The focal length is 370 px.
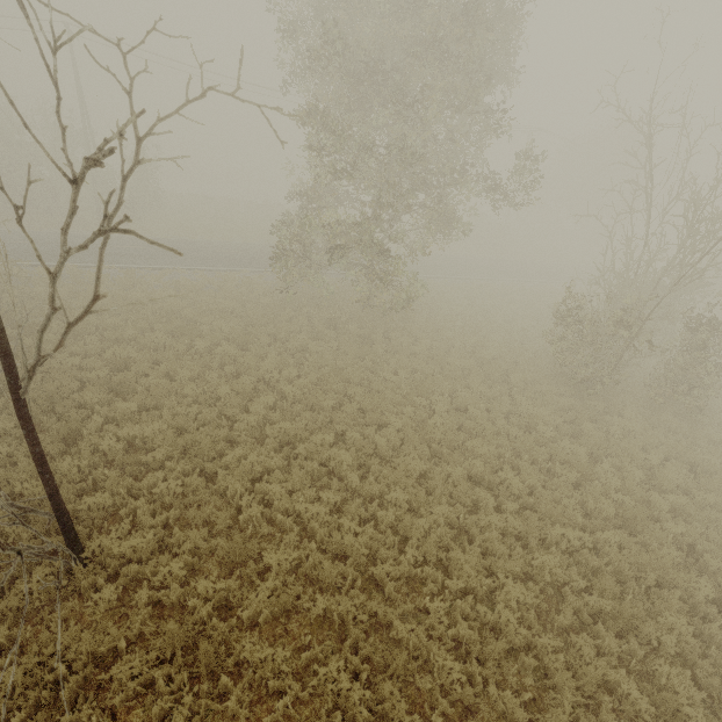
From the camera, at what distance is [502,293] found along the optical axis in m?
26.3

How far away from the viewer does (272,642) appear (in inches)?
239

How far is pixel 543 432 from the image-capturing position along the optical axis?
12.2 metres

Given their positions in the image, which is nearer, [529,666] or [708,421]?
[529,666]

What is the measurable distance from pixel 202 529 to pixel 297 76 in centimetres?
1804

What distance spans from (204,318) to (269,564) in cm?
1079

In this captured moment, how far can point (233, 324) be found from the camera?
51.4ft

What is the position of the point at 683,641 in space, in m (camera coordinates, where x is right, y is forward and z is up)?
(5.87, 6.78, -5.12)

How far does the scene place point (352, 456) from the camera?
378 inches

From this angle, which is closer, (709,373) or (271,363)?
(271,363)

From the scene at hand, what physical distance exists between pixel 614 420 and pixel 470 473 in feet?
21.8

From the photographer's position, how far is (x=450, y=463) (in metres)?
10.2

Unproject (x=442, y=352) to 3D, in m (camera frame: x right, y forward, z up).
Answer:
(3.54, 16.12, 0.37)

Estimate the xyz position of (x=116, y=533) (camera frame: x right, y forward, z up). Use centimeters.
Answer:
(-449, 676, -317)

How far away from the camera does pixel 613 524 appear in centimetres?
921

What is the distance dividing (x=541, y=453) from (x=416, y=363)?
17.9 ft

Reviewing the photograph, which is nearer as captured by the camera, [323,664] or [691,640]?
[323,664]

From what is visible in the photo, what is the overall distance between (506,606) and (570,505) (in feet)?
11.8

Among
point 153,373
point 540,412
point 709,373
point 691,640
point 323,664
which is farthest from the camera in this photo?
point 709,373

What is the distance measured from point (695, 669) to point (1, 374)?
17.2 meters

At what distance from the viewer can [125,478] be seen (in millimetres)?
8136

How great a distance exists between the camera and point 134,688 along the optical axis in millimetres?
5204

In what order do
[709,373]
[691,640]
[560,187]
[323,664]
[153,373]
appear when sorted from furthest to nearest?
1. [560,187]
2. [709,373]
3. [153,373]
4. [691,640]
5. [323,664]
